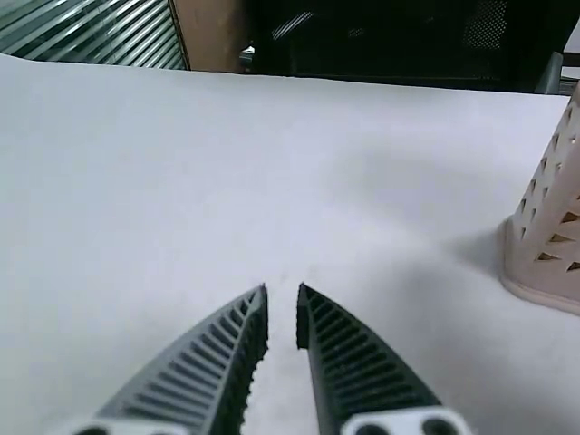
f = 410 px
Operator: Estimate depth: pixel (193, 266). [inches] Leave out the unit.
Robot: 11.5
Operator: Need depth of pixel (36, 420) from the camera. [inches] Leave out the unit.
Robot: 8.6
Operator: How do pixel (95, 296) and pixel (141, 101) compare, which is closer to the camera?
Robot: pixel (95, 296)
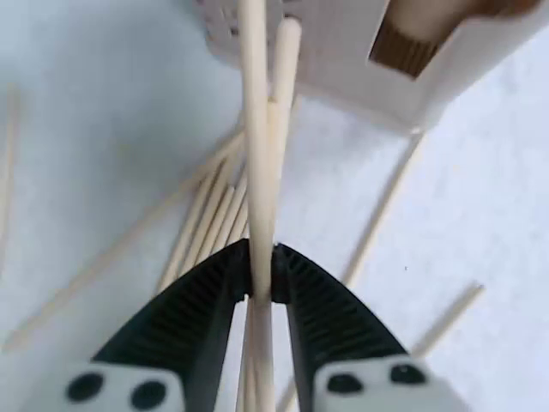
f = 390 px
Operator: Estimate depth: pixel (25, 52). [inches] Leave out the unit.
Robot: 8.8
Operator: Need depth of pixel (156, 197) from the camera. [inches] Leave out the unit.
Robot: 8.6
